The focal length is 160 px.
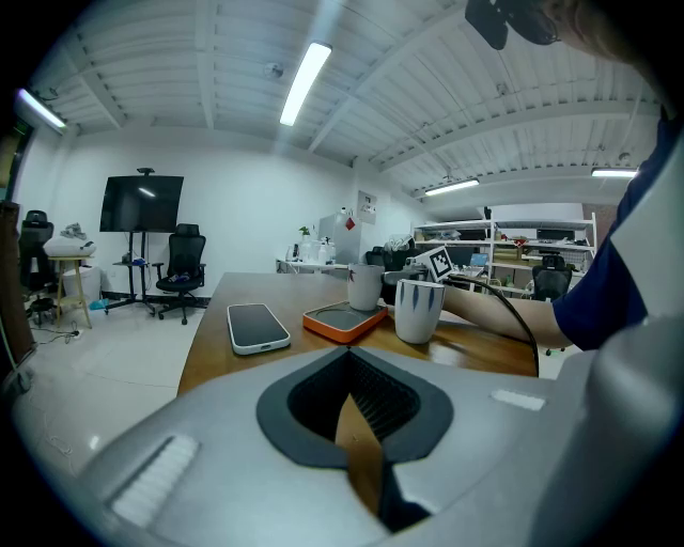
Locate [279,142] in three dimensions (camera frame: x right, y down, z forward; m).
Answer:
(-1.104, -2.213, 2.249)

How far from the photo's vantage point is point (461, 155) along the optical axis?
2205 millimetres

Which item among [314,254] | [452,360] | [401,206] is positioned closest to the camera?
[452,360]

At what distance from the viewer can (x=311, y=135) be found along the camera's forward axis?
231.3 cm

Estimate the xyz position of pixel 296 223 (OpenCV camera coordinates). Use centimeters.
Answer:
(-78.7, -78.7, 259.4)

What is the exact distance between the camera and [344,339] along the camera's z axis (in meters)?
0.228

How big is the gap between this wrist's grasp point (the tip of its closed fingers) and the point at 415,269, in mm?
283

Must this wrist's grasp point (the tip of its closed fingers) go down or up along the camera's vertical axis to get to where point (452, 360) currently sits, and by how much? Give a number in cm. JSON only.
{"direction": "down", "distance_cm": 7.5}

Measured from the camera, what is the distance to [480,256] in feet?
7.936

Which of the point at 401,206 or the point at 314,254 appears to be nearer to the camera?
the point at 314,254

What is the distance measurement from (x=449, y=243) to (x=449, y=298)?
3.834 meters

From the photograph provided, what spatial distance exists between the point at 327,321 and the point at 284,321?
89mm

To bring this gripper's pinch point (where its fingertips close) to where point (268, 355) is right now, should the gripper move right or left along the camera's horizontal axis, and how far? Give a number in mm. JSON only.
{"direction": "left", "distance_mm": 101}

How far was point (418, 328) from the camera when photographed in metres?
0.235

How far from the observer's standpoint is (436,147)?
78.83 inches

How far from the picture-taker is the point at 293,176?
246.8 cm

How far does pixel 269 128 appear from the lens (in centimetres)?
203.4

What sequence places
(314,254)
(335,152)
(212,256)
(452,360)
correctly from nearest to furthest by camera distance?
(452,360), (314,254), (212,256), (335,152)

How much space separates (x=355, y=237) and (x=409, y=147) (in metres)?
2.005

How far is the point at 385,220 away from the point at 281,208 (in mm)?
2254

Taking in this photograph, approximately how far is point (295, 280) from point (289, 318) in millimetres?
463

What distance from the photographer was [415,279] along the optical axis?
0.312 meters

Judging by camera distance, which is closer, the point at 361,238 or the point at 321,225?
the point at 321,225

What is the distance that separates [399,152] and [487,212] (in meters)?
2.696

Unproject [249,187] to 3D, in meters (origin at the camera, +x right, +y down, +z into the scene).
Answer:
(-1.453, -1.290, 2.135)

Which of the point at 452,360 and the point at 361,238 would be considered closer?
the point at 452,360

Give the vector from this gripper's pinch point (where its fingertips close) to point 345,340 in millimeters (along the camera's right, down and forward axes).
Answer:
(-5, 50, 119)
